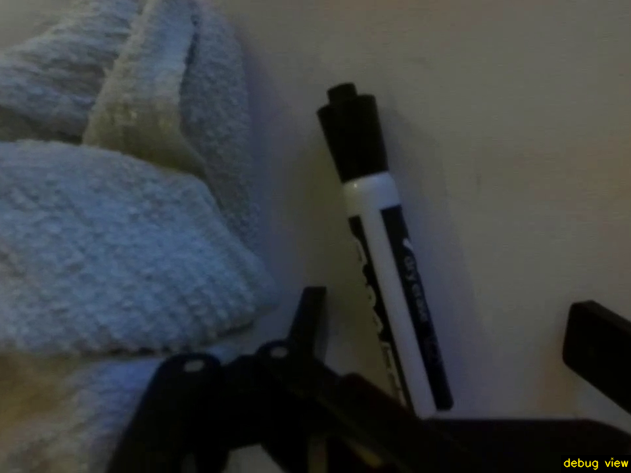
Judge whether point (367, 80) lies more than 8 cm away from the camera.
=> yes
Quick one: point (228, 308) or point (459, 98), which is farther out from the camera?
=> point (459, 98)
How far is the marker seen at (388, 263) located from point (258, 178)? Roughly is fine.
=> 5 cm
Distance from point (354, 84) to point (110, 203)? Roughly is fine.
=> 8 cm
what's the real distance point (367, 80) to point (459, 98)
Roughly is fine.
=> 3 cm
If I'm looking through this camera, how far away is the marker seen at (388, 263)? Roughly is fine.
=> 14 cm
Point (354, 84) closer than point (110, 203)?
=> no
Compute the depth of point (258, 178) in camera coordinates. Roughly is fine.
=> 16 cm
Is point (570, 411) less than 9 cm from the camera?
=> no
